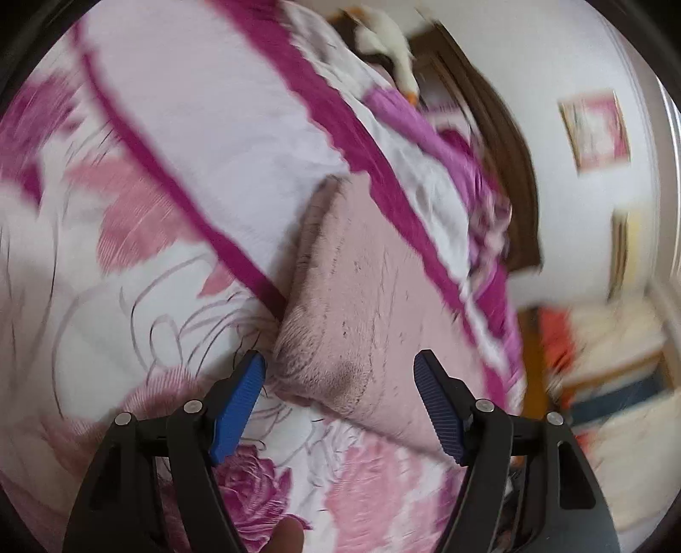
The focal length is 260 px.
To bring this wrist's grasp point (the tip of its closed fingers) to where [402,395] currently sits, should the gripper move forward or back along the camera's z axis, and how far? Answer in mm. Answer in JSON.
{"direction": "forward", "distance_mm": 46}

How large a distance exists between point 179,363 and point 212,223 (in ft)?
0.239

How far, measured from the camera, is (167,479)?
66mm

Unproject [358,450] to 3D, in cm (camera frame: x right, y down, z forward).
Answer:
(1.2, 11.0, 15.1)

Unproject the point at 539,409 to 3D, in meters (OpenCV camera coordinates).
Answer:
(1.521, 0.944, 1.415)

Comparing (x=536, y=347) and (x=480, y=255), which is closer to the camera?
(x=480, y=255)

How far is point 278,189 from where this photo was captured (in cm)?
17.3

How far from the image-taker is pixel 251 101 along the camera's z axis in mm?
172

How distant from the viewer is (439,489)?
0.235 m

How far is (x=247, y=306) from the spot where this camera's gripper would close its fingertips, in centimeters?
5.5

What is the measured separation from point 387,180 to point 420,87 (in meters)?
1.435

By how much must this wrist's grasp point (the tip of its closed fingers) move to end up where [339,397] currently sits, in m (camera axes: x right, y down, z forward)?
(0.000, 0.025, 0.002)

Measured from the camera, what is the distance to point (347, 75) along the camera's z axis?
402 millimetres

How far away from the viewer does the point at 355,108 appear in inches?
15.32

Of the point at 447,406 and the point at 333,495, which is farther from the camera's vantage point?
the point at 333,495

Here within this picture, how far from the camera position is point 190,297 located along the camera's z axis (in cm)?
10.6

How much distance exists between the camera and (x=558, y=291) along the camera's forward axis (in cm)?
191.1

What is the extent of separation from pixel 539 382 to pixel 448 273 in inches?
75.79

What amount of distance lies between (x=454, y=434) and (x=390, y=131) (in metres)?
0.547

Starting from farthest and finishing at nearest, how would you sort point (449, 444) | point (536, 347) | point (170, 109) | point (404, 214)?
point (536, 347) → point (404, 214) → point (170, 109) → point (449, 444)

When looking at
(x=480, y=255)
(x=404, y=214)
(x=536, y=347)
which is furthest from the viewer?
(x=536, y=347)

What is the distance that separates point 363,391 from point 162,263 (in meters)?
0.125

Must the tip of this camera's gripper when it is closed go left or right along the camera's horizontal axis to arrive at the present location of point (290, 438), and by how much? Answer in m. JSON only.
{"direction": "left", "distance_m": 0.025}

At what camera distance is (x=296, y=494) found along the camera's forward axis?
105 mm

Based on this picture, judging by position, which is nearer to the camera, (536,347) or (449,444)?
(449,444)

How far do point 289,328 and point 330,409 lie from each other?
0.065m

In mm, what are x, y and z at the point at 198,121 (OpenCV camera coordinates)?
(-91, -105, 124)
